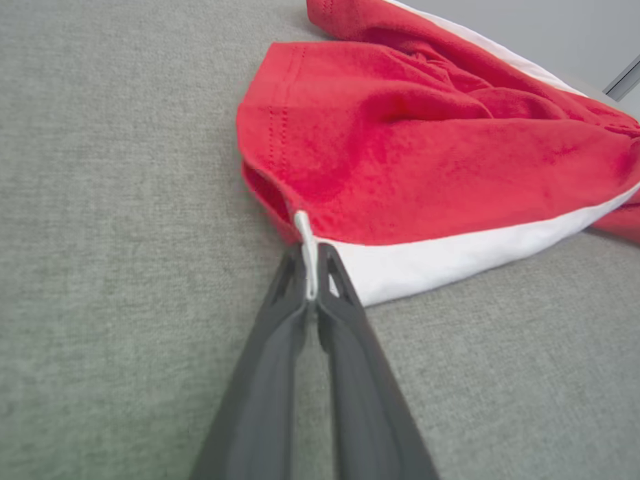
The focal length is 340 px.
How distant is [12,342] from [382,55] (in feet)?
0.63

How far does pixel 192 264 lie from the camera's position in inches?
4.11

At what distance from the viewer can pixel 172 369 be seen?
89mm

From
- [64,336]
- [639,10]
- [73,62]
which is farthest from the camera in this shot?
[639,10]

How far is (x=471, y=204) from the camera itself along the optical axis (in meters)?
0.15

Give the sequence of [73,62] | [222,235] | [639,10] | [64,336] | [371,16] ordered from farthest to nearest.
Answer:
[639,10] → [371,16] → [73,62] → [222,235] → [64,336]

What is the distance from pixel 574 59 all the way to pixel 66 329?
110.9cm

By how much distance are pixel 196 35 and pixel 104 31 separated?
44 millimetres

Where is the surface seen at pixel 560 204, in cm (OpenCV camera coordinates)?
(12.2, -1.8, 16.7)

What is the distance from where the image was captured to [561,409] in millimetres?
126

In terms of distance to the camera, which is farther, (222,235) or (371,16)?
(371,16)

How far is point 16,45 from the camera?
13.2 centimetres

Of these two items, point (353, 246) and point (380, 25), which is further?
point (380, 25)

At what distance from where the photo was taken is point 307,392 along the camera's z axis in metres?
0.10

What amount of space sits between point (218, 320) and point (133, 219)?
0.04m

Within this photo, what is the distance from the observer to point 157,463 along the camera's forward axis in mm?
79

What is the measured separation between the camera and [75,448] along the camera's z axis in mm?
75

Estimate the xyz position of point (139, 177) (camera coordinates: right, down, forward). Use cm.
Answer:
(-6.2, -2.2, 11.4)

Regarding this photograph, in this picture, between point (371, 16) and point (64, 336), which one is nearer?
point (64, 336)

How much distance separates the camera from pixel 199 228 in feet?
0.37

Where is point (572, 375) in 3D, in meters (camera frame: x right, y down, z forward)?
(0.104, 0.056, 0.136)

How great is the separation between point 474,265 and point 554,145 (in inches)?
3.82

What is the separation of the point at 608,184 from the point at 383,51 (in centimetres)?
14.5
